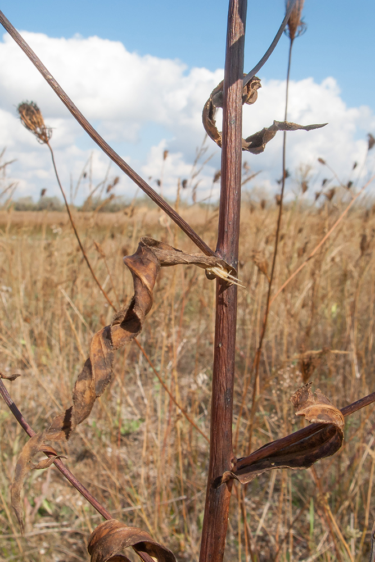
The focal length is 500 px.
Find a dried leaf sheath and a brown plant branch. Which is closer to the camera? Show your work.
Dried leaf sheath: at (108, 348), depth ~ 19.8 cm
Brown plant branch: at (75, 229), depth ~ 37.5 cm
Comparison: 19.8 < 37.5
Closer to the camera: dried leaf sheath
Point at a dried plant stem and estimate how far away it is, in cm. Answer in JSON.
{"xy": [275, 255], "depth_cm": 34.2}
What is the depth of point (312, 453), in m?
0.21
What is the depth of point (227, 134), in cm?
21.6
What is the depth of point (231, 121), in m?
0.21
